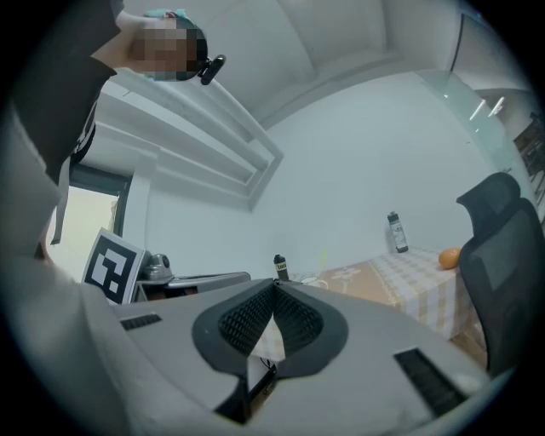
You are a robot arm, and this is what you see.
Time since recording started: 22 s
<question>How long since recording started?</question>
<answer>22 seconds</answer>
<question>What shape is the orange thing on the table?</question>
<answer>It is round.</answer>
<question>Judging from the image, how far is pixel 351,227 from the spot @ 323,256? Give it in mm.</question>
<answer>304 millimeters</answer>
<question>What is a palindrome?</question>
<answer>A palindrome is a word or phrase that reads the same forwards and backwards.</answer>
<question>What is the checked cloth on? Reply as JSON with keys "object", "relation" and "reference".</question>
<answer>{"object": "checked cloth", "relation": "on", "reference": "table"}</answer>
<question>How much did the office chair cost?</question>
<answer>Can't tell from the photo.</answer>
